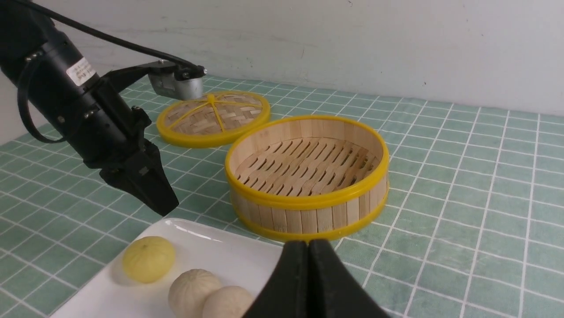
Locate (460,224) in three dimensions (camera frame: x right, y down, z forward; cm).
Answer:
(20.9, 7.1, 49.4)

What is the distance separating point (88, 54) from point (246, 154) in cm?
84.5

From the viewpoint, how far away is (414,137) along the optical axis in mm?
683

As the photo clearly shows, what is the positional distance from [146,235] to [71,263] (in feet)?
0.352

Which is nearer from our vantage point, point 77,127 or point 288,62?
point 77,127

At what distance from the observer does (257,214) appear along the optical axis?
1.601ft

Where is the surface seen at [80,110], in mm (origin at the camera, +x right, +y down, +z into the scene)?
(-173, -46, 331)

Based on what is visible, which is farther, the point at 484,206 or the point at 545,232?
the point at 484,206

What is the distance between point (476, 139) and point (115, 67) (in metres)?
0.973

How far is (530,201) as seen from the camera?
0.517 m

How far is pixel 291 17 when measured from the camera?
0.842m

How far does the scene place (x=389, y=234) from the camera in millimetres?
491

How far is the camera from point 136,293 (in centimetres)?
44.1

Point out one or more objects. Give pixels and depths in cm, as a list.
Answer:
- woven lid (238,115): 75.9 cm

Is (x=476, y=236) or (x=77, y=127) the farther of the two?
(x=476, y=236)

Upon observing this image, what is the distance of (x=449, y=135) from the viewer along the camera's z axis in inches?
26.63

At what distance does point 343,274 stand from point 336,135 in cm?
54.4

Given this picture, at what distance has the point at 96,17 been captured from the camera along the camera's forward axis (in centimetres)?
111.0
